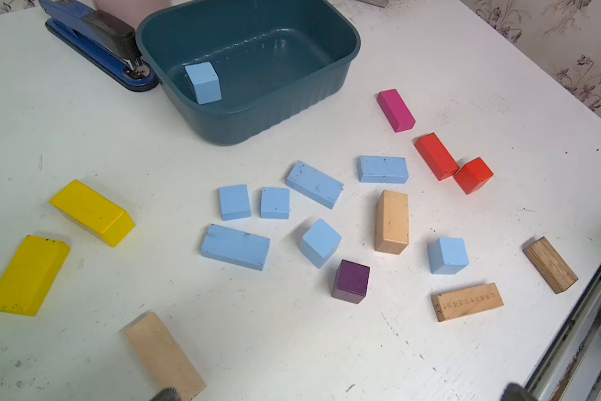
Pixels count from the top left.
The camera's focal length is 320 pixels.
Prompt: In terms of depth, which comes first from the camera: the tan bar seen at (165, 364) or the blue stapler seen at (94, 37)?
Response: The tan bar

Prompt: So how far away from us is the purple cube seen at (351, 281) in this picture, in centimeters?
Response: Approximately 31 cm

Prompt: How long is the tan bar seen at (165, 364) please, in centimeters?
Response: Approximately 8 cm

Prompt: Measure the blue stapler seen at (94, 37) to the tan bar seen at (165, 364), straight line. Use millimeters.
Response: Approximately 345 mm

